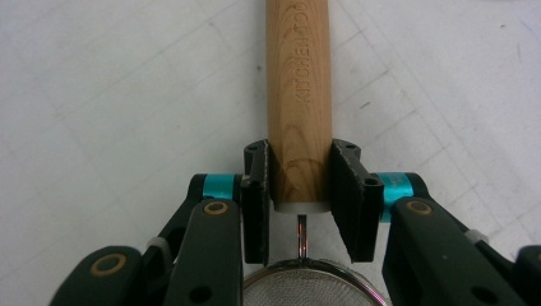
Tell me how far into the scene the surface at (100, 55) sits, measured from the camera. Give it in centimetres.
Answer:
The depth is 11.2cm.
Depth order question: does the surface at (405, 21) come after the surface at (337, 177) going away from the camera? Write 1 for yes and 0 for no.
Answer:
1
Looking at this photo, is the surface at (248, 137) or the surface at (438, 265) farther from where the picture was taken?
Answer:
The surface at (248, 137) lies farther out.
